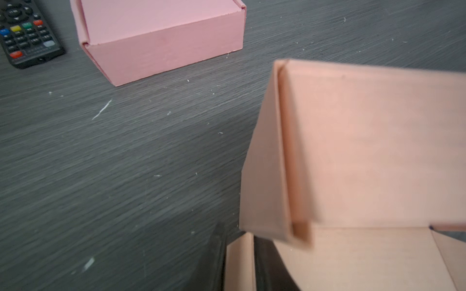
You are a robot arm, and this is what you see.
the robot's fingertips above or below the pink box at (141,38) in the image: Below.
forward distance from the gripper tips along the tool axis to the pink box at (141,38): 10.6 centimetres.
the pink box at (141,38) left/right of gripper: Left.
